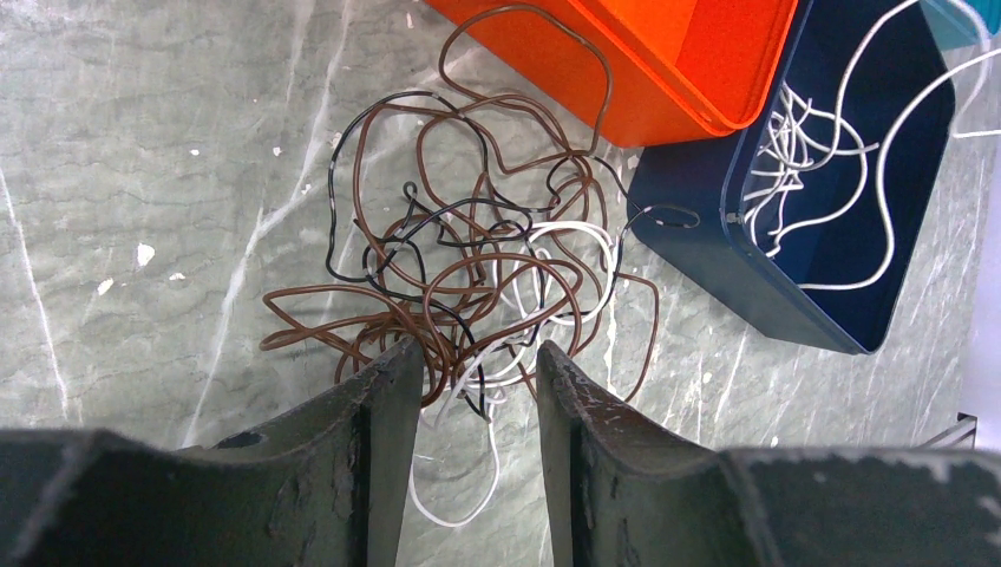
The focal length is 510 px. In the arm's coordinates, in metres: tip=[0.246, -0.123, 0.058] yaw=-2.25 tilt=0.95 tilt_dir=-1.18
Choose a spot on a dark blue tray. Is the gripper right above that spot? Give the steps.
Dark blue tray: pixel (693, 174)
Spot straight below the gripper: (410, 323)
Error right in the image ≈ 0.120 m
Error up in the image ≈ 0.061 m
Image right, in the arm's axes = (cos(yaw), sin(yaw)) = (cos(-2.25), sin(-2.25)) = (-0.628, -0.778)
Image up, in the arm's axes = (-sin(yaw), cos(yaw)) = (0.778, -0.628)
Move = error right · image right + error up · image up = 0.120 · (-0.628, -0.778) + 0.061 · (0.778, -0.628) = (-0.028, -0.132) m
Target = tip + move = (0.246, -0.123) + (-0.028, -0.132) = (0.218, -0.255) m
Length of the move = √((-0.028)² + (-0.132)²) = 0.135 m
Lined up (within 0.02 m)? 0.135 ≥ 0.02, so no
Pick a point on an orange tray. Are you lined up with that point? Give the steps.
Orange tray: pixel (689, 50)
Spot straight below the gripper: (410, 323)
Error right in the image ≈ 0.144 m
Error up in the image ≈ 0.125 m
Image right, in the arm's axes = (cos(yaw), sin(yaw)) = (cos(-2.25), sin(-2.25)) = (-0.628, -0.778)
Image up, in the arm's axes = (-sin(yaw), cos(yaw)) = (0.778, -0.628)
Move = error right · image right + error up · image up = 0.144 · (-0.628, -0.778) + 0.125 · (0.778, -0.628) = (0.007, -0.191) m
Target = tip + move = (0.246, -0.123) + (0.007, -0.191) = (0.253, -0.314) m
Length of the move = √(0.007² + (-0.191)²) = 0.191 m
Lined up (within 0.02 m)? 0.191 ≥ 0.02, so no
